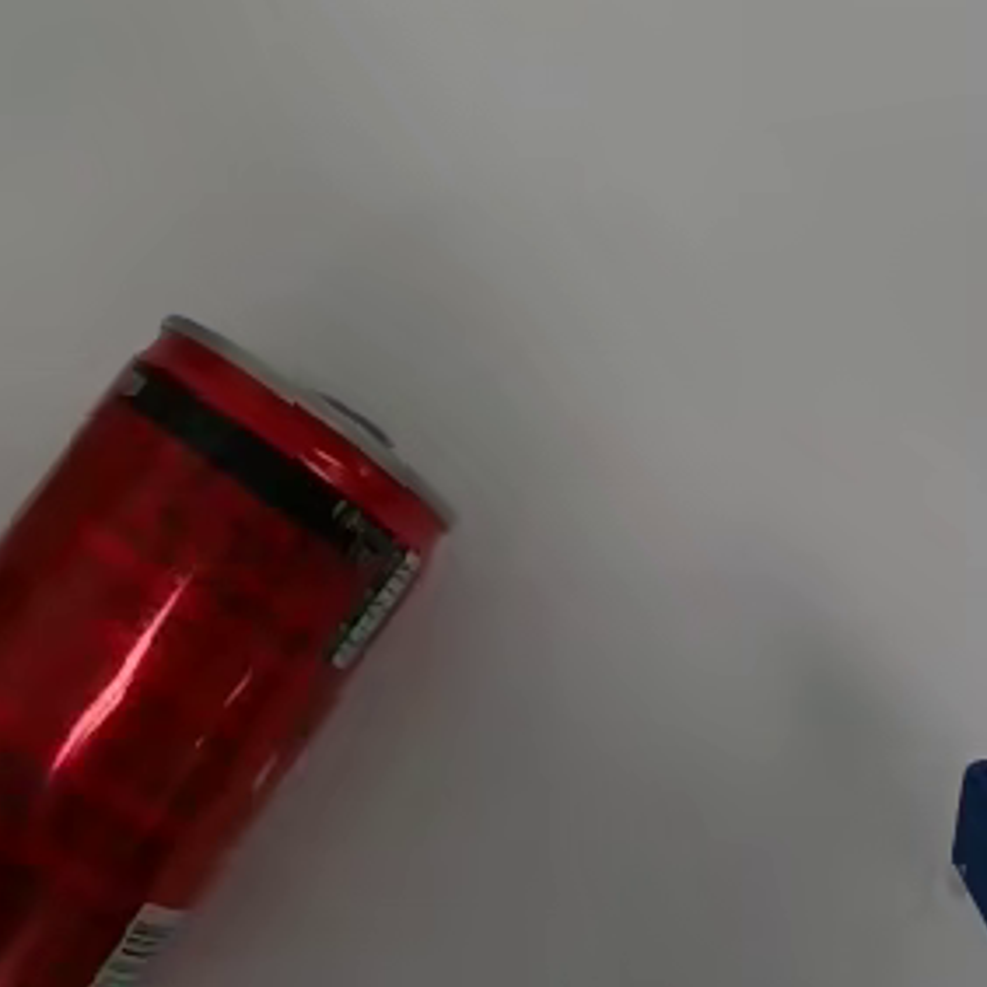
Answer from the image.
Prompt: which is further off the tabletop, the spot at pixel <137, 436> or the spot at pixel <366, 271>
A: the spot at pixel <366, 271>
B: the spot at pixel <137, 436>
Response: B

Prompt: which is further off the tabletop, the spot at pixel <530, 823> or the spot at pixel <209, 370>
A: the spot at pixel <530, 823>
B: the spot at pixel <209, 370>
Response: B

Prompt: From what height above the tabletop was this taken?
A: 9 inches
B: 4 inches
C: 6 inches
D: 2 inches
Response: A

